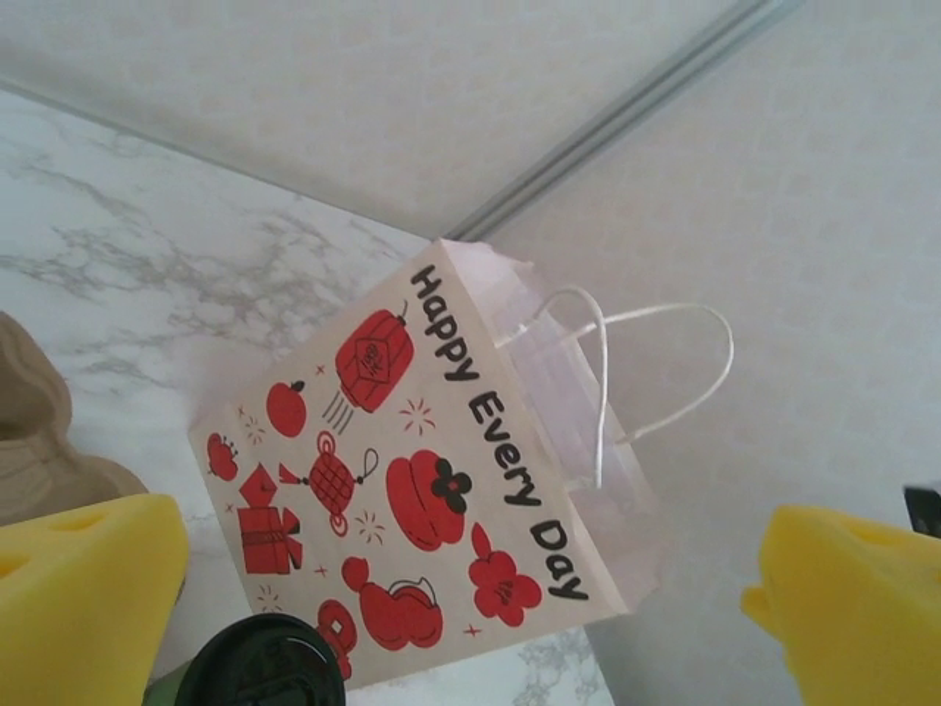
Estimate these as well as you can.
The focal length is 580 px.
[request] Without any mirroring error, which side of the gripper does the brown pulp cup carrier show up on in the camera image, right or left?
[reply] left
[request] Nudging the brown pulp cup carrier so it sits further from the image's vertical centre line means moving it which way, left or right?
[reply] left
